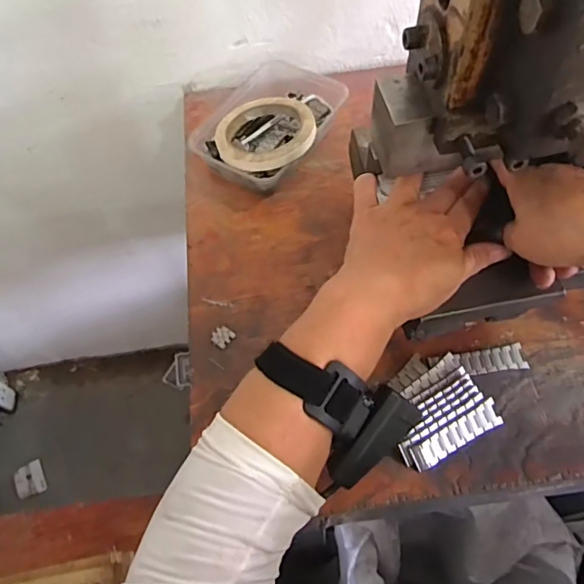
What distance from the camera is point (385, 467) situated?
14.95 inches

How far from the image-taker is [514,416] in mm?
397

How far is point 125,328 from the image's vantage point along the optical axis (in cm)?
112.7

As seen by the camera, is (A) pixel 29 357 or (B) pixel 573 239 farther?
(A) pixel 29 357

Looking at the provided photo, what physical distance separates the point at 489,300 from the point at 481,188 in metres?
0.09

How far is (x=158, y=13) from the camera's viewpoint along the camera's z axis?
1.820 ft

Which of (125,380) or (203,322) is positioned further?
(125,380)

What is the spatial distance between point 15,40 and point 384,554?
0.81 meters

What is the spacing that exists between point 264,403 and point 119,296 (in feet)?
2.85

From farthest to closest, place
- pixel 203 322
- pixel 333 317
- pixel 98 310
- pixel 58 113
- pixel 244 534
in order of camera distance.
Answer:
pixel 98 310 → pixel 58 113 → pixel 203 322 → pixel 333 317 → pixel 244 534

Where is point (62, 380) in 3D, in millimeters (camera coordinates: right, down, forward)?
(-554, 213, 1200)

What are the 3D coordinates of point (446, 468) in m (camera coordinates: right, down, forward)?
(0.119, 0.136, 0.382)

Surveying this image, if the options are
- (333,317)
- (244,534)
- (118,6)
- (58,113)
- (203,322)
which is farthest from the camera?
(58,113)

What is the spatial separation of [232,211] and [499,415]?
317 millimetres

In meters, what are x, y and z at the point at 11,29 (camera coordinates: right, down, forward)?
(-0.304, -0.285, 0.541)

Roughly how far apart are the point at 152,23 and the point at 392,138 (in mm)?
388

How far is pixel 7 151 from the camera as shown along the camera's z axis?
673mm

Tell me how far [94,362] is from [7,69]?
791 millimetres

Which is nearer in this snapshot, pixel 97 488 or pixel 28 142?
pixel 28 142

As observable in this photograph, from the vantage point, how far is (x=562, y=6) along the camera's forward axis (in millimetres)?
207

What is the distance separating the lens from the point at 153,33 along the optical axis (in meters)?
0.57

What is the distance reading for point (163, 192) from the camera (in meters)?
0.77

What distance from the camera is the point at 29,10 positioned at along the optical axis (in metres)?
0.53
